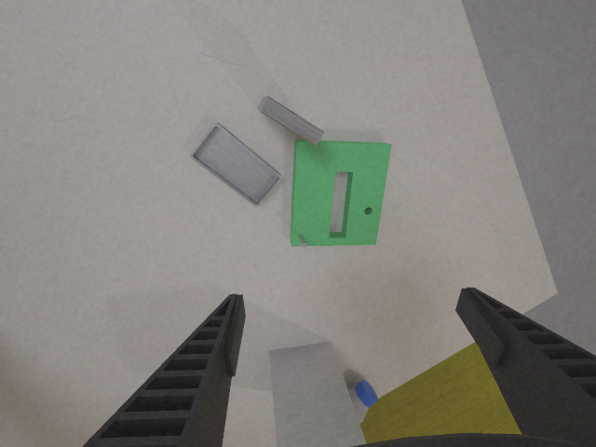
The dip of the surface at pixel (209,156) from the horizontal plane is 0°.
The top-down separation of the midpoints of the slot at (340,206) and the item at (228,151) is 11 cm.
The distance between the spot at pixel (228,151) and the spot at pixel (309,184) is 8 cm.
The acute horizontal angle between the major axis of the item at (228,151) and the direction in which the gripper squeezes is 43°.
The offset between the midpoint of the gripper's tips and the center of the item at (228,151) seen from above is 5 cm.
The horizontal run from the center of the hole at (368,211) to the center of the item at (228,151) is 14 cm.
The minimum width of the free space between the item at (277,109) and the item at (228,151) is 3 cm.
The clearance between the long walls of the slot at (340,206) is 2 cm.
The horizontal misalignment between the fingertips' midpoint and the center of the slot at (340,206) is 6 cm.
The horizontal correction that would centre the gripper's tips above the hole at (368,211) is 9 cm.
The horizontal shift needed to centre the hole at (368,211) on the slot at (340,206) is 3 cm.
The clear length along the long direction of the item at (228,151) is 8 cm.
